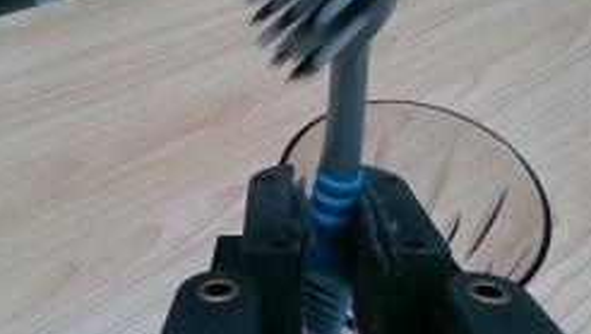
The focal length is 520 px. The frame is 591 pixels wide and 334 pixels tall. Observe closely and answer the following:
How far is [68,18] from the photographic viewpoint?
1.239ft

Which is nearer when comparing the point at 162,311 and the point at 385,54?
the point at 162,311

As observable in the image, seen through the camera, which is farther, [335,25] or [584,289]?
[584,289]

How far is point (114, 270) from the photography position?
241mm

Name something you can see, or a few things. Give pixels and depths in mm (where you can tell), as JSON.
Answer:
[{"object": "toothbrush", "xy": [344, 109], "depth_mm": 85}, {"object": "glass", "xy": [510, 191]}]

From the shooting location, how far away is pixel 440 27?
1.280ft

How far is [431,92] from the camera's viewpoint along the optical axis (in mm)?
339

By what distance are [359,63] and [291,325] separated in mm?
41

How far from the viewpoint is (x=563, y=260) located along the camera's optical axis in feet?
0.844

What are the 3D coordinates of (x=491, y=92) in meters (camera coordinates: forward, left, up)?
(0.341, -0.125, 0.048)

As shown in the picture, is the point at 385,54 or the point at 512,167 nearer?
the point at 512,167

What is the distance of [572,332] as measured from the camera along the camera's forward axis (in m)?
0.232

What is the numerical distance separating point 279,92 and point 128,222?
12.8 centimetres

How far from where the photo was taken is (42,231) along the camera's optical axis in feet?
0.829

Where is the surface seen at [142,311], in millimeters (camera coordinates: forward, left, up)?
(227, 68, -64)

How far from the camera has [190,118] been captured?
312 millimetres

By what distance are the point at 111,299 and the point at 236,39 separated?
208 mm

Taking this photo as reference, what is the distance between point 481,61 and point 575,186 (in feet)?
0.371
